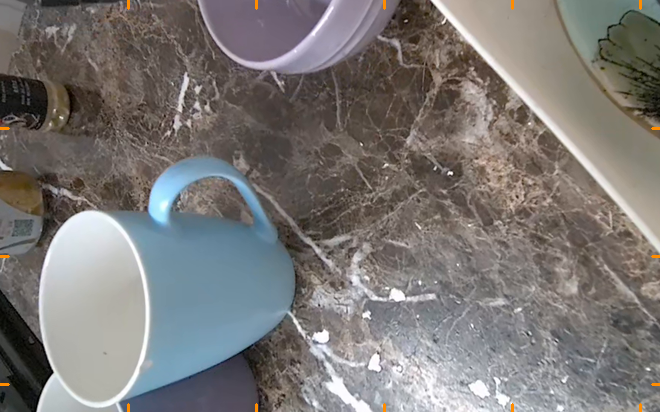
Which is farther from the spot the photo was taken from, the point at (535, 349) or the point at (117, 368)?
point at (117, 368)
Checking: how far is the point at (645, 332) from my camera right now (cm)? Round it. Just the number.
20
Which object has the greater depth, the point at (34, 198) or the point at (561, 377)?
point at (34, 198)
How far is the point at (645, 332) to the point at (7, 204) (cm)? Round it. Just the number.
47
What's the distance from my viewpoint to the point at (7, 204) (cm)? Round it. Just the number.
46
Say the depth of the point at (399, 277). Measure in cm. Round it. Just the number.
27
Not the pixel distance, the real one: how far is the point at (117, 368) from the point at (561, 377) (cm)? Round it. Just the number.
22
